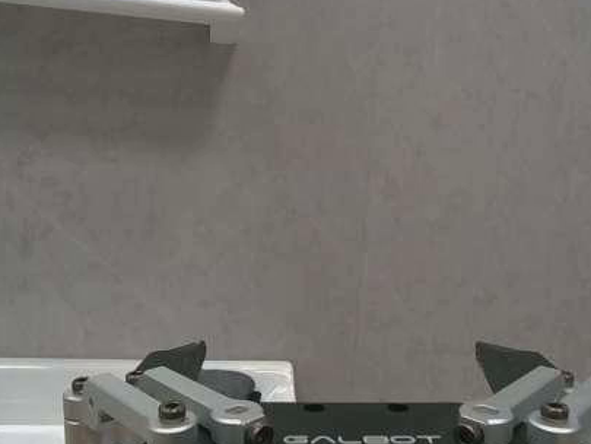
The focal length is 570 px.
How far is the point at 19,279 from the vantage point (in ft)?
2.121

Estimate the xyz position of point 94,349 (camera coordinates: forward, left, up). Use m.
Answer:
(0.671, 0.234, -0.149)

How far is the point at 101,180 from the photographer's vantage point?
0.645m

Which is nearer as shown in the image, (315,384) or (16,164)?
(16,164)

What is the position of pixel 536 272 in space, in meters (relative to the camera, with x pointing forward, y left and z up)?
(0.746, -0.319, -0.067)

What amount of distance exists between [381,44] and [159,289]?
15.33 inches

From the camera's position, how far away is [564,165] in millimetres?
729

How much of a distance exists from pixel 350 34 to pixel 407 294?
327 millimetres

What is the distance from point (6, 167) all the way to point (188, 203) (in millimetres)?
196

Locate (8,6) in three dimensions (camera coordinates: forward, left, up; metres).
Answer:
(0.591, 0.294, 0.221)

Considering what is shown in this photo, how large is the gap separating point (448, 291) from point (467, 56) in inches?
11.63

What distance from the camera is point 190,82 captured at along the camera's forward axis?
25.30 inches

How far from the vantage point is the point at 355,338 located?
72.1cm

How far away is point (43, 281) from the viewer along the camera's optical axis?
0.651 metres

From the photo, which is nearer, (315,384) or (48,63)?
(48,63)

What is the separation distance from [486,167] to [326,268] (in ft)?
0.789

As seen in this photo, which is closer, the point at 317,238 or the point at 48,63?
the point at 48,63

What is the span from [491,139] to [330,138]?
0.206 meters

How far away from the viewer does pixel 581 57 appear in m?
0.709

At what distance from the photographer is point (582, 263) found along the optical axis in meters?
0.753

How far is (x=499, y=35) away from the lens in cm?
69.0
